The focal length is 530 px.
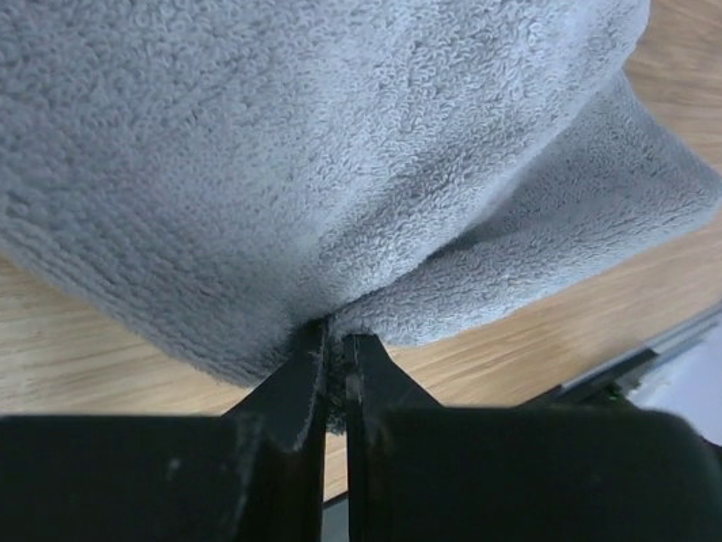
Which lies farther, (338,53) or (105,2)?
(338,53)

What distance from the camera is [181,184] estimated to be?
0.292 ft

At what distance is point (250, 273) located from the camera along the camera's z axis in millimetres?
110

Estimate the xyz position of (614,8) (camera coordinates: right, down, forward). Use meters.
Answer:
(0.059, -0.061, 0.121)

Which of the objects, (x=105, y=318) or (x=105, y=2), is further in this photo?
(x=105, y=318)

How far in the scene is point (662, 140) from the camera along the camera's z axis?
0.507 ft

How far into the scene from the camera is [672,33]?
179mm

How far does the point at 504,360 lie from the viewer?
28.3 centimetres

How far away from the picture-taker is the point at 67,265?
83 millimetres

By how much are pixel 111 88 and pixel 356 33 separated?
1.68 inches

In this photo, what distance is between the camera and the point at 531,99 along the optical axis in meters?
0.12

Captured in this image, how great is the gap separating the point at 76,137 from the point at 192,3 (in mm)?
25

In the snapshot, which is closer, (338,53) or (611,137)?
(338,53)

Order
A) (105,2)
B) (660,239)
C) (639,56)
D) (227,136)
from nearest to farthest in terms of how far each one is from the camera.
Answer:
(105,2)
(227,136)
(660,239)
(639,56)

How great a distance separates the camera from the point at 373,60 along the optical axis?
99 millimetres

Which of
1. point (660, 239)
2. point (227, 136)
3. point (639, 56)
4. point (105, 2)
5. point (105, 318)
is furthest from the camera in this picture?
point (639, 56)

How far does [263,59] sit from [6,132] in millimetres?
39

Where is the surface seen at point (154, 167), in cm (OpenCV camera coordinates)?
(-3.3, -1.7, 8.5)

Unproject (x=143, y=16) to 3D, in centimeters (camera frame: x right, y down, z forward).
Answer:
(-3.0, -3.5, 7.1)

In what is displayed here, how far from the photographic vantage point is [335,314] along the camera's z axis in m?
0.13

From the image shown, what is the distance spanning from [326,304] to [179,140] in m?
0.06

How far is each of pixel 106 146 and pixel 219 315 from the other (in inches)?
1.65

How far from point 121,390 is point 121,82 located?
8.3 cm
